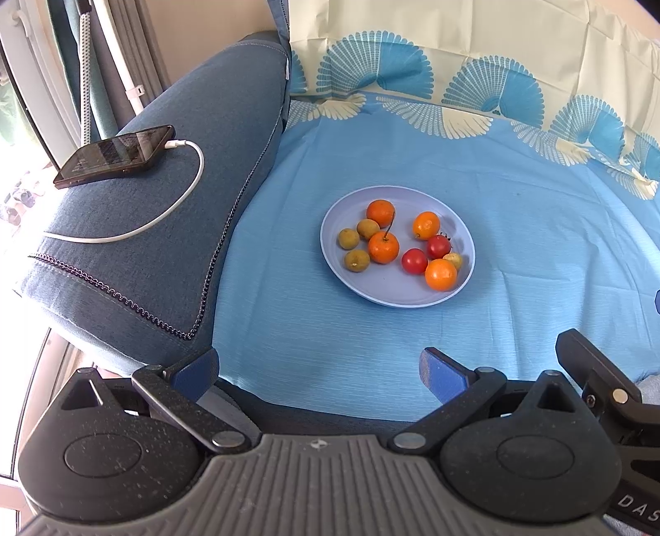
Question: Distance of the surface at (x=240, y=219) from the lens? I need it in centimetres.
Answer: 37.8 cm

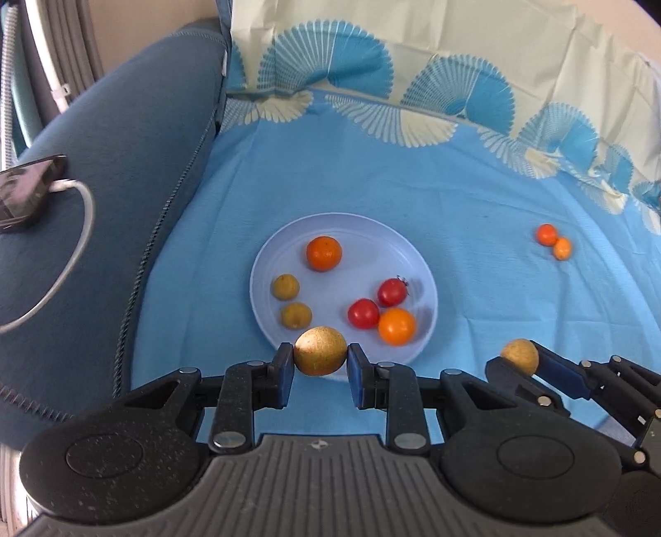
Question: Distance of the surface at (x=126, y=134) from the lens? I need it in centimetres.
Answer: 24.9 cm

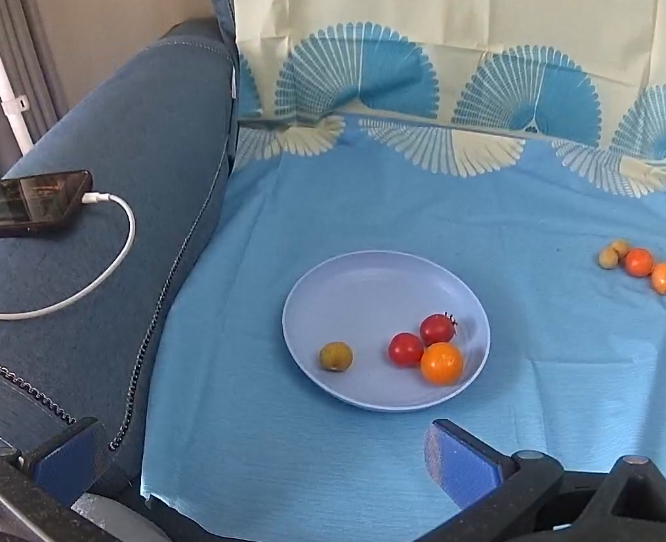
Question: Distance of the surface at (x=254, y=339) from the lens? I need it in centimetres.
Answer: 44.5 cm

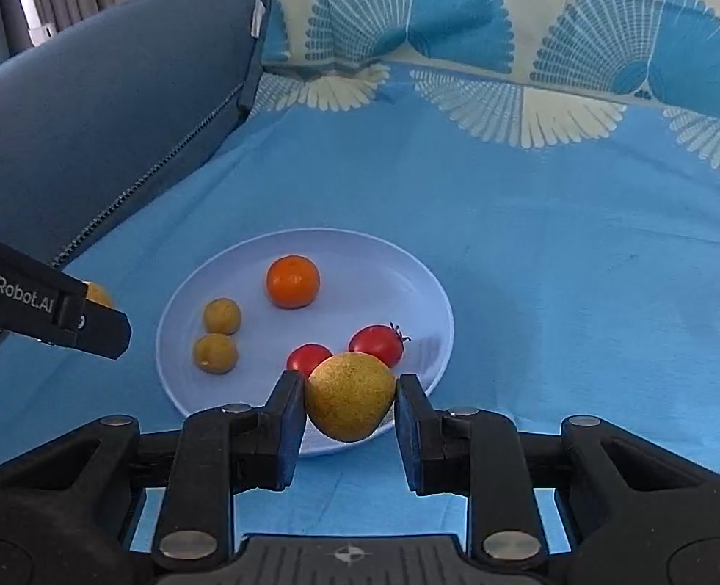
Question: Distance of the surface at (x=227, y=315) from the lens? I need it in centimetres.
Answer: 37.1 cm

